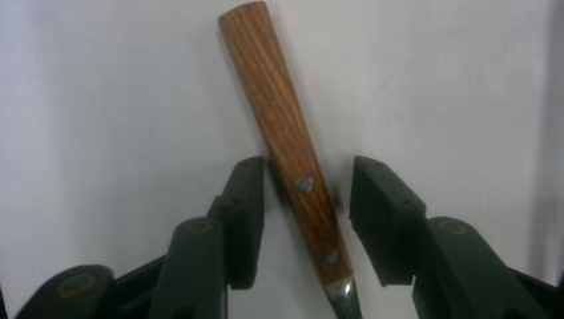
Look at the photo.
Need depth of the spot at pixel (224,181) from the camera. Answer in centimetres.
11.0 cm
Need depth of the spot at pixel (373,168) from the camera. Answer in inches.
3.3 in
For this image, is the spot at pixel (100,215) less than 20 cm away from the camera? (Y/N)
Y
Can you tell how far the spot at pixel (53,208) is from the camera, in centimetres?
11.0 cm
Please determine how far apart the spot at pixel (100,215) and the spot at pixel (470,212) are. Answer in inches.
5.7 in
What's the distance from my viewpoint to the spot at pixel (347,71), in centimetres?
10.5 cm
